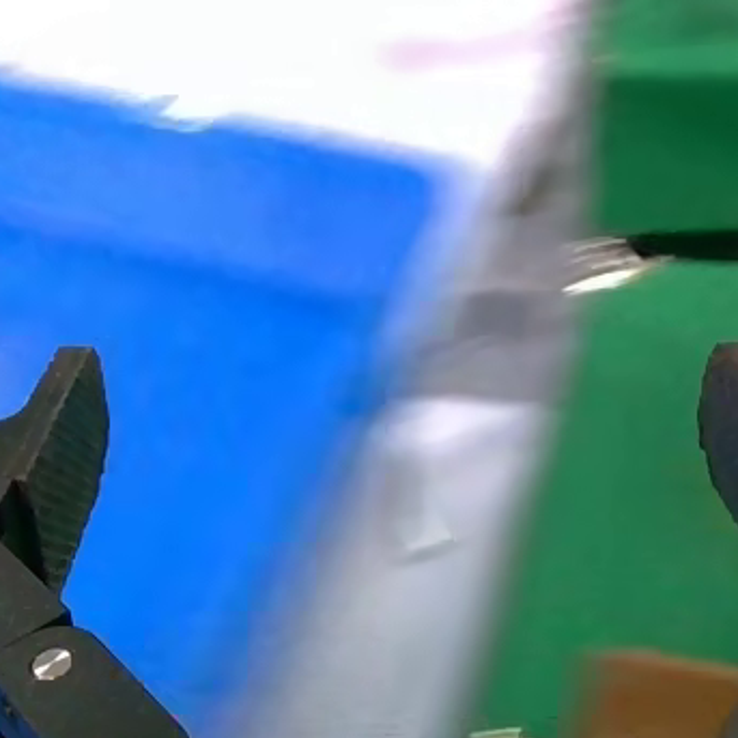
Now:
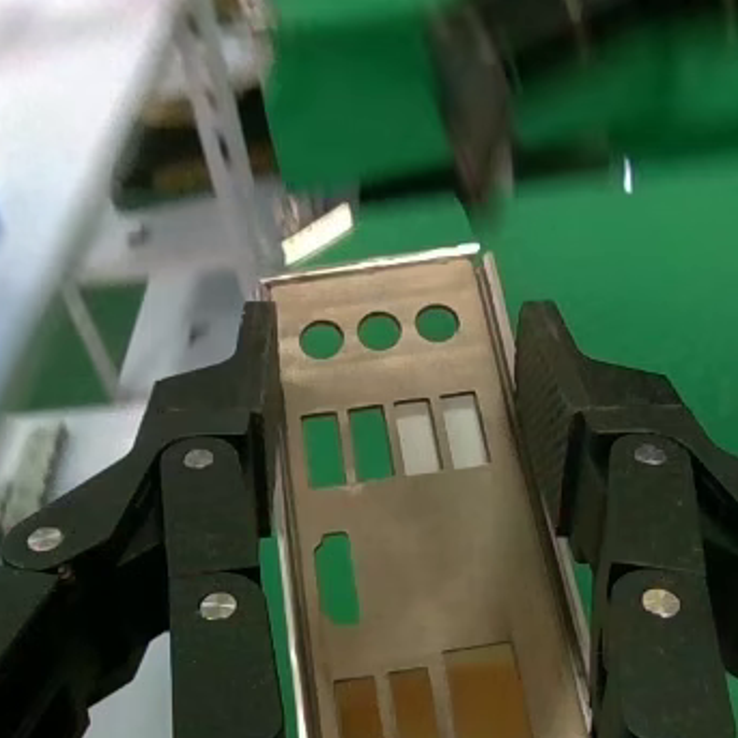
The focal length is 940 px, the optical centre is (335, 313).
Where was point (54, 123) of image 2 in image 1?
[467, 127]
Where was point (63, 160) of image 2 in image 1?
[477, 158]
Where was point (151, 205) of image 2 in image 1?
hidden
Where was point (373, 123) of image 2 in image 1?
[662, 174]
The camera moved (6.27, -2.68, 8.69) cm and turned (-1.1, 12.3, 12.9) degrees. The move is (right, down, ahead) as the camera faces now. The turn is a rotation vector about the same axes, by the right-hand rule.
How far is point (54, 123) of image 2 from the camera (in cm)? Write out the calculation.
Same point in image 1: (467, 127)
Lens distortion: small
With the camera's turn undone = (467, 127) rotated by (1.1, -12.3, -12.9) degrees = (219, 107)
Disparity in x = 219 - 54 = 165 px
Pixels from centre = 219 - 335 = -116 px
Depth = (focal length * move right - pixels from centre * move ahead) / disparity = (940 * 6.27 - (-116) * 8.69) / 165 = (5893.8 - (-1008.04)) / 165 = 6901.84 / 165 = 41.8 cm
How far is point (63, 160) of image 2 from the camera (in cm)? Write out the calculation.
Same point in image 1: (477, 158)
Lens distortion: small
With the camera's turn undone = (477, 158) rotated by (1.1, -12.3, -12.9) degrees = (236, 135)
Disparity in x = 236 - 63 = 173 px
Pixels from centre = 236 - 335 = -99 px
Depth = (focal length * move right - pixels from centre * move ahead) / disparity = (940 * 6.27 - (-99) * 8.69) / 173 = (5893.8 - (-860.31)) / 173 = 6754.11 / 173 = 39.0 cm
